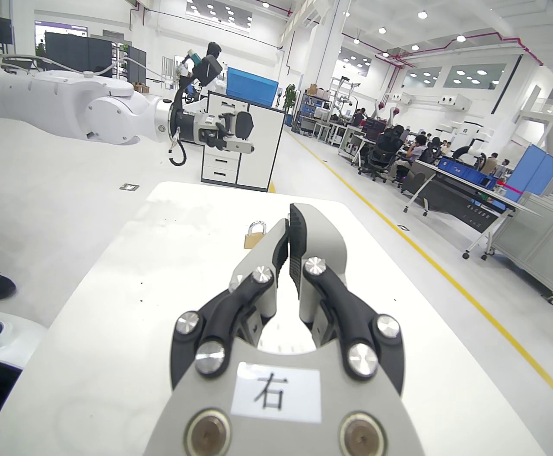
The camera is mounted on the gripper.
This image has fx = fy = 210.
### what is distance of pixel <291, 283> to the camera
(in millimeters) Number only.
358

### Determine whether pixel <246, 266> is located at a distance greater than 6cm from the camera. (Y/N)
Y

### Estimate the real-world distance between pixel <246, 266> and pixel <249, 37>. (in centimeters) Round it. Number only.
701

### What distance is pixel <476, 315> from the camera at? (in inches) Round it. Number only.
53

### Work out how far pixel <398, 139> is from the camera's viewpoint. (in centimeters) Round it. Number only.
352

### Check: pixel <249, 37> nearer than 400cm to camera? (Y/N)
N

